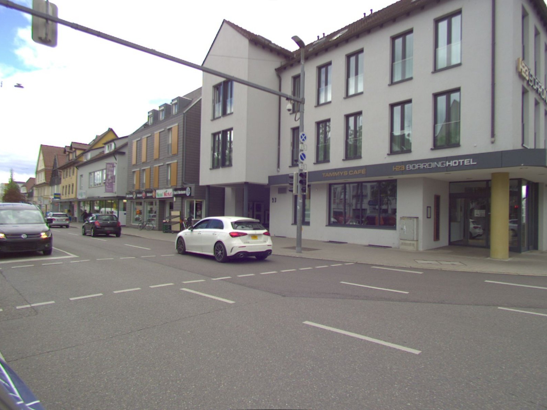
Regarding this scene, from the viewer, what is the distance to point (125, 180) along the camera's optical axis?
37.9 meters

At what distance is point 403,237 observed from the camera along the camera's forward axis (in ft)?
49.7

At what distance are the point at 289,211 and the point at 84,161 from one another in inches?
1561

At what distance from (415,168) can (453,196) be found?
13.4 ft

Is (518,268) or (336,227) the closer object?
(518,268)

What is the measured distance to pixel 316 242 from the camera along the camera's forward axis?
1906 centimetres

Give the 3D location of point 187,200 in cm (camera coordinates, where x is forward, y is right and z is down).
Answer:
(2533, -641, -32)

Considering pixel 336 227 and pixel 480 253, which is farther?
pixel 336 227

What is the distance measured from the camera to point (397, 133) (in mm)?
16004

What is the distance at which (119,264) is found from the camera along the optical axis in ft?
33.7

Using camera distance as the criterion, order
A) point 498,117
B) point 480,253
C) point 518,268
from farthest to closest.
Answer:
1. point 480,253
2. point 498,117
3. point 518,268

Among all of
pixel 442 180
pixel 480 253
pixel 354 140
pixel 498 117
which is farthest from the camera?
pixel 354 140

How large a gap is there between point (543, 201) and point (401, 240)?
7104 mm

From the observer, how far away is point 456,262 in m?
12.2

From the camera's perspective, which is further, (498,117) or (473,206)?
(473,206)

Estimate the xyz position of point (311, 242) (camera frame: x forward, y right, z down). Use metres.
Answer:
(19.05, 2.15, 2.05)

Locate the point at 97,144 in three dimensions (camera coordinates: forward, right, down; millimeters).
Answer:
(52790, -27162, -9055)

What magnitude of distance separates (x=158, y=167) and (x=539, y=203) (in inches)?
1022

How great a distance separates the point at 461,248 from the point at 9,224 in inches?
758

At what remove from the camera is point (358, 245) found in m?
17.1

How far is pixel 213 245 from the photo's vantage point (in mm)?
10844

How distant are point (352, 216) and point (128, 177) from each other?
88.9ft

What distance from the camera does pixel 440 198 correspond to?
15.7 metres
